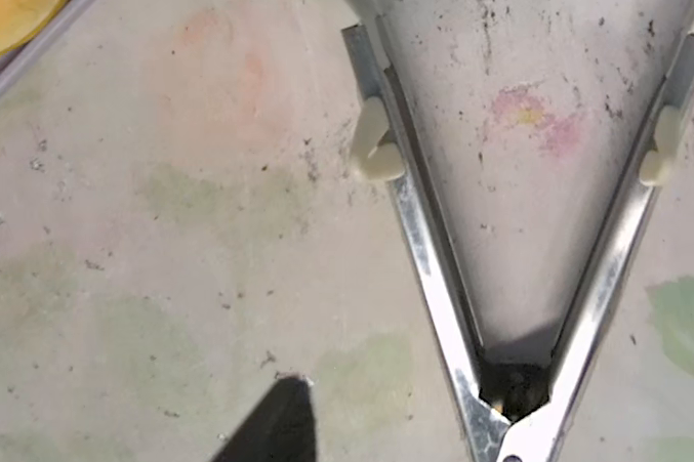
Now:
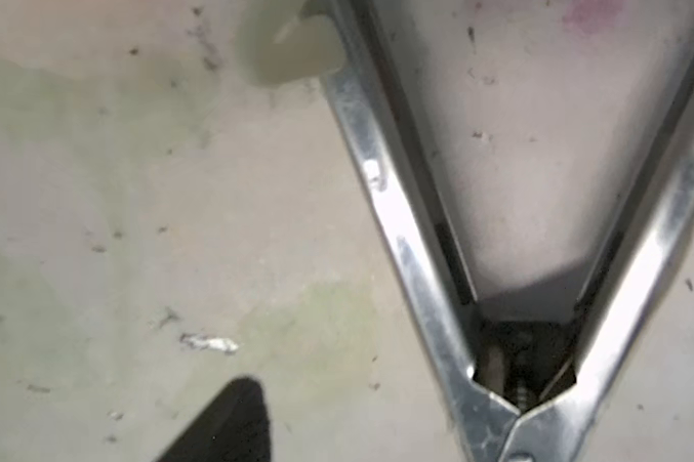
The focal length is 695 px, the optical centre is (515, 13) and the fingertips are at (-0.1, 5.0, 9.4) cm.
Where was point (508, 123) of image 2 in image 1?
[504, 218]
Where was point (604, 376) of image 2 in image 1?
[569, 394]
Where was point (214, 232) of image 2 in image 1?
[305, 294]
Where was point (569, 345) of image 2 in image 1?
[546, 382]
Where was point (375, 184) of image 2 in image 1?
[420, 259]
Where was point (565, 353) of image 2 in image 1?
[544, 386]
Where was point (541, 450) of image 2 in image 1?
[527, 454]
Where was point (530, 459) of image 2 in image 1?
out of view
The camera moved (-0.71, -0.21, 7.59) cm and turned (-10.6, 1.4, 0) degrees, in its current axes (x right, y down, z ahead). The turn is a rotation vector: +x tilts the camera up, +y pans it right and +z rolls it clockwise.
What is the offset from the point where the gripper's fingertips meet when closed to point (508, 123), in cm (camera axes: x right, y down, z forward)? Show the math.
Same point in image 1: (504, 218)
Lens distortion: small, but non-square pixels can throw off triangulation
Depth by eye ≈ 13.8 cm
Right of the camera = (x - centre x) * depth / focal length = (508 - 515) * 13.8 / 695 = -0.1 cm
Down from the camera = (y - centre y) * depth / focal length = (123 - 13) * 13.8 / 695 = 2.2 cm
From the fingertips = (right, down, depth) - fingertips = (-0.1, 2.2, 13.8) - (-0.1, 5.0, 9.4) = (0.0, -2.8, 4.4) cm
Is that point where the fingertips would close? no
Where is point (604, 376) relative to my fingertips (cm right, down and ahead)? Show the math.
Same point in image 1: (569, 394)
Lens distortion: small
Corrected for the turn = (569, 394) rotated by (10.6, -1.4, 0) degrees = (548, 240)
Parallax in y = 240 - 376 = -136 px
Pixels from centre = 240 - 13 = 227 px
Depth = (focal length * move down - pixels from centre * move ahead) / parallax = (695 * (-0.21) - 227 * 7.59) / (-136) = (-145.95 - 1722.93) / (-136) = -1868.88 / (-136) = 13.7 cm
Right of the camera ≈ 1.7 cm
Down from the camera ≈ 6.7 cm
From the fingertips = (right, down, depth) - fingertips = (1.7, 6.7, 13.7) - (-0.1, 5.0, 9.4) = (1.8, 1.7, 4.3) cm
Is that point where the fingertips would close? no
